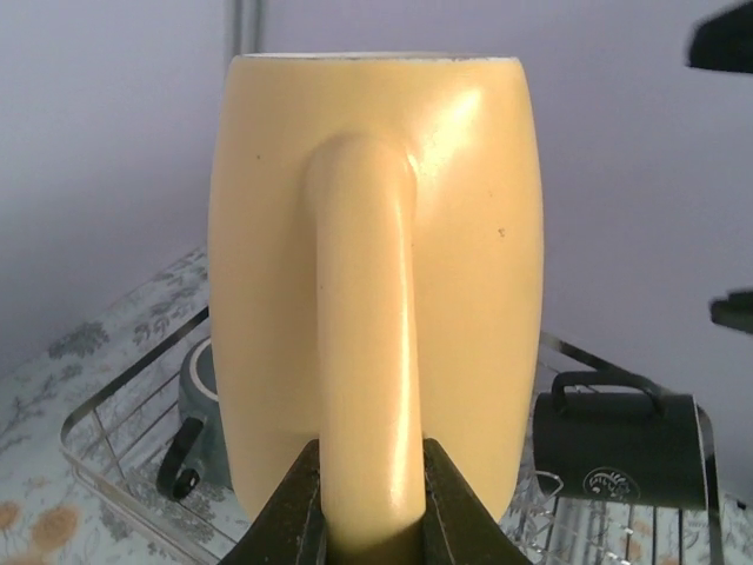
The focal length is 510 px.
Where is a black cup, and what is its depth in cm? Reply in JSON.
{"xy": [618, 440], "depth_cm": 36.8}
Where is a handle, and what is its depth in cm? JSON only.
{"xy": [358, 179], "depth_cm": 7.2}
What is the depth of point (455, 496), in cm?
6.6
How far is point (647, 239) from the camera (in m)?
0.470
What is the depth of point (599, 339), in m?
0.540
